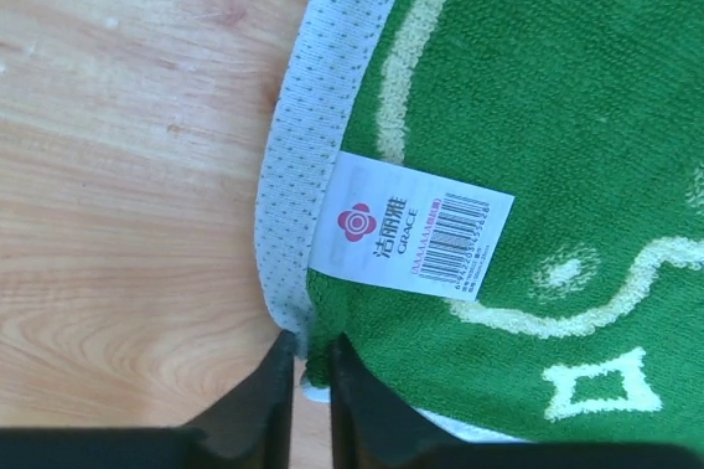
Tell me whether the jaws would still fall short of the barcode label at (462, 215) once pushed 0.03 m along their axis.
no
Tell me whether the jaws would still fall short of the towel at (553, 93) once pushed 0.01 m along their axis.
yes
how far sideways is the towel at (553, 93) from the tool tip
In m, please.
right 0.057
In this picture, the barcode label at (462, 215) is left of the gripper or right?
right
